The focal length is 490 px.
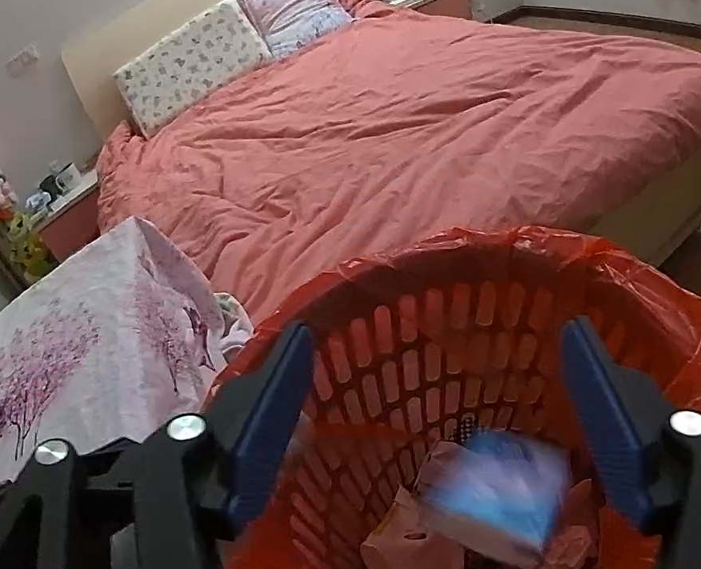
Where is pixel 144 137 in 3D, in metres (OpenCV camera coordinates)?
(-0.894, -0.578, 1.895)

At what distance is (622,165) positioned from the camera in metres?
0.683

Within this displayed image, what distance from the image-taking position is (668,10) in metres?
1.761

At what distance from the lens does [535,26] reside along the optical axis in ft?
8.201

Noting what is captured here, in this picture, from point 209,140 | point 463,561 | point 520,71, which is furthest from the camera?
point 209,140

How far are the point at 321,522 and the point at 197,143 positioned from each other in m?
1.493

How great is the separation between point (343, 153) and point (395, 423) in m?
0.777

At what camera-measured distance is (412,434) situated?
40.0 centimetres

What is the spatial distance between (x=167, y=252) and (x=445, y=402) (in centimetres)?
37.0

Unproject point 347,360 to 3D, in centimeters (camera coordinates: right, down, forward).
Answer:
(-0.3, 5.3, 34.6)

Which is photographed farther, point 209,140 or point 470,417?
point 209,140

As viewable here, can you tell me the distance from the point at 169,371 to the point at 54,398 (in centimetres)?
10.8

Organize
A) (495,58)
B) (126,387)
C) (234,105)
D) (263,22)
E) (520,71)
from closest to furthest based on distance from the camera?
(126,387) → (520,71) → (495,58) → (234,105) → (263,22)

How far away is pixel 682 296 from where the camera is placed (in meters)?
0.191

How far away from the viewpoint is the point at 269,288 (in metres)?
0.762

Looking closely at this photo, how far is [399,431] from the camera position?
15.44 inches

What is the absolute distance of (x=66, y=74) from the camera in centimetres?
190.8

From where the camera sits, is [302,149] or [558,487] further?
[302,149]

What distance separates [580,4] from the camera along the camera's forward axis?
7.368 ft

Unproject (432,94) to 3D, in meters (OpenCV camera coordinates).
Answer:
(0.187, -0.448, 1.092)

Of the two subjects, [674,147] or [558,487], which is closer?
[558,487]

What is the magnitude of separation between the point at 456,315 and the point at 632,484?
0.264 metres

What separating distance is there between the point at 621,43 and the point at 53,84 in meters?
2.329
